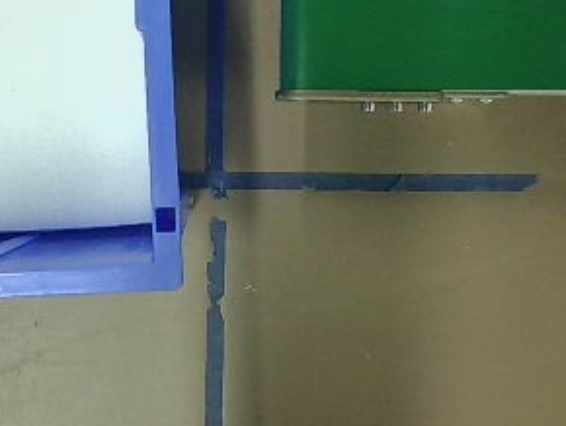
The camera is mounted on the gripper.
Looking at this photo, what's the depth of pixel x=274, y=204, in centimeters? 51.2 centimeters, roughly.
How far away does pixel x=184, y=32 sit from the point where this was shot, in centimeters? Roughly 50.1 centimeters from the viewpoint.
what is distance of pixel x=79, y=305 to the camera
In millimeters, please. Roughly 508 millimeters from the viewpoint.
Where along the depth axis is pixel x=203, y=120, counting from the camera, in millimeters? Depth: 506 millimeters.
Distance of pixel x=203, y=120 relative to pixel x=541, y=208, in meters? Looks like 0.197 meters.
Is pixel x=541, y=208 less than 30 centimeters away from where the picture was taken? no
